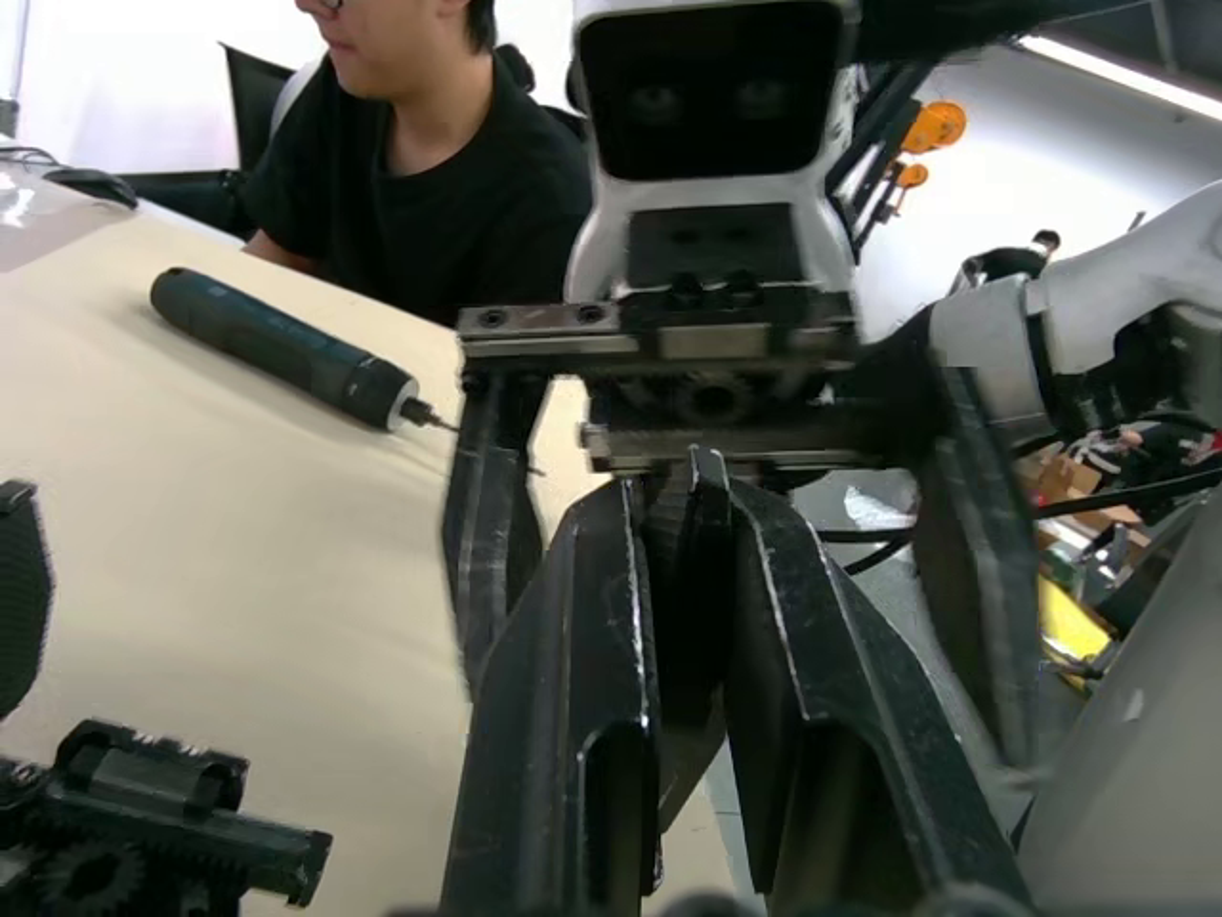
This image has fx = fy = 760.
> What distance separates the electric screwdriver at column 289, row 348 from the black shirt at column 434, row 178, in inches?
17.6
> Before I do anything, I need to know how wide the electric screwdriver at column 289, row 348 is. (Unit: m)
0.039
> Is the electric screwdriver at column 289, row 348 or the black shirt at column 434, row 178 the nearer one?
electric screwdriver
